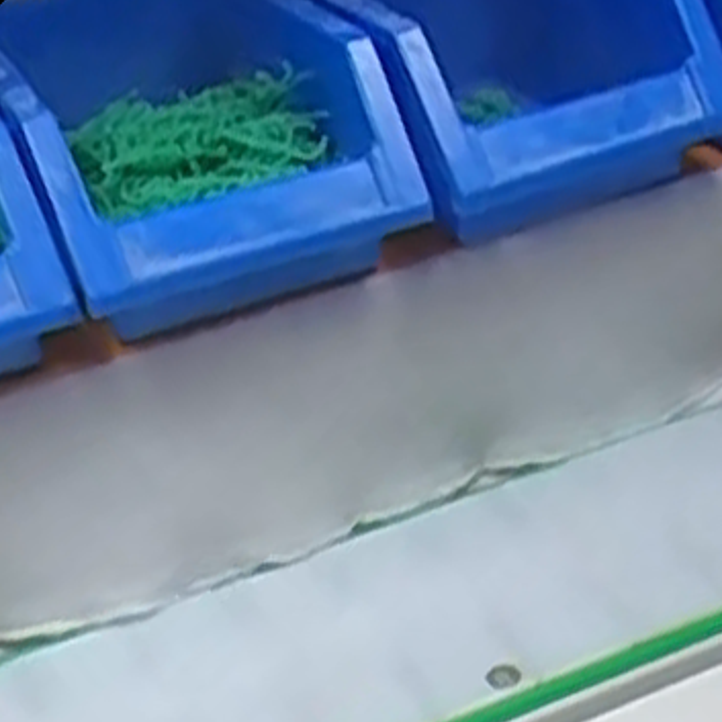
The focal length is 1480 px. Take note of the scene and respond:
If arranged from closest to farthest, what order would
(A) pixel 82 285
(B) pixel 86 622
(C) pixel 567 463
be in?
1. (A) pixel 82 285
2. (B) pixel 86 622
3. (C) pixel 567 463

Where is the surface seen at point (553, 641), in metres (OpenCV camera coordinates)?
(0.066, 0.096, 0.499)

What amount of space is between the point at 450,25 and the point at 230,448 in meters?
0.256

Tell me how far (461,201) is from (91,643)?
20.3 cm

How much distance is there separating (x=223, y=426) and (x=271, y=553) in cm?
5.4

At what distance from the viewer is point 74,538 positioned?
536 millimetres

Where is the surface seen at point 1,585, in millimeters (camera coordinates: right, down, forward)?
(-129, 81, 530)

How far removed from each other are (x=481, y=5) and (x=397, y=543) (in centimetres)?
26.0

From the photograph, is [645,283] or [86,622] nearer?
[86,622]

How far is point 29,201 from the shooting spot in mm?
488

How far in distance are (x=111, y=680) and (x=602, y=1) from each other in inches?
13.10

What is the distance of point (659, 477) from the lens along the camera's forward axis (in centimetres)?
57.3

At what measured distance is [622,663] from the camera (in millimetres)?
478

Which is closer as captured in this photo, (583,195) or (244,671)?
(244,671)

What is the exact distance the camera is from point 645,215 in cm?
59.2

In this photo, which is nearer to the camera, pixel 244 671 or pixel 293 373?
pixel 244 671

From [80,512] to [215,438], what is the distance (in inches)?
2.17

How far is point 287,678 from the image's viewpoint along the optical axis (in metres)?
0.485

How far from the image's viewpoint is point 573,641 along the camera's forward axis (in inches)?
19.57

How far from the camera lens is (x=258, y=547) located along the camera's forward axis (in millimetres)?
557

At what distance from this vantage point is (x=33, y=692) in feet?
1.635

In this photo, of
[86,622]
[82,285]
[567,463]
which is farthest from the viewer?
[567,463]

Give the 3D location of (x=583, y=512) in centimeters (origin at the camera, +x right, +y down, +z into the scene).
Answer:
(8.6, 5.9, 56.6)
